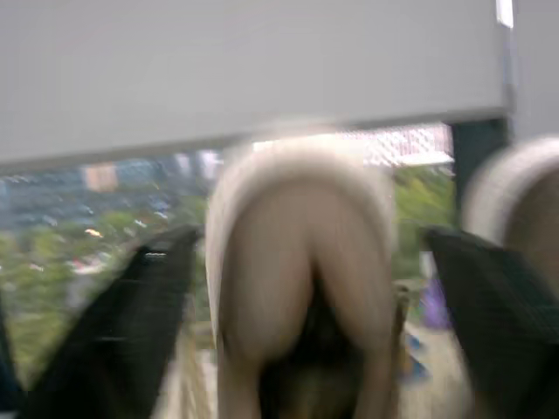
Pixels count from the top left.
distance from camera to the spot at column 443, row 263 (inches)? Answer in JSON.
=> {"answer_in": 3.6}
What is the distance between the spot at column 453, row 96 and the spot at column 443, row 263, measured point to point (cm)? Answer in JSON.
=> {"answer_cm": 87.0}
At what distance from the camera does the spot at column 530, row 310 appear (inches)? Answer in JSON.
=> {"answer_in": 2.4}
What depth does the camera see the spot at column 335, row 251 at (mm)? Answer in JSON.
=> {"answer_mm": 94}
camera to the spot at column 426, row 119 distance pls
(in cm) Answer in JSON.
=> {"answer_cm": 81.8}
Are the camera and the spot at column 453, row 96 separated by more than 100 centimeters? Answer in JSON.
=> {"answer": false}
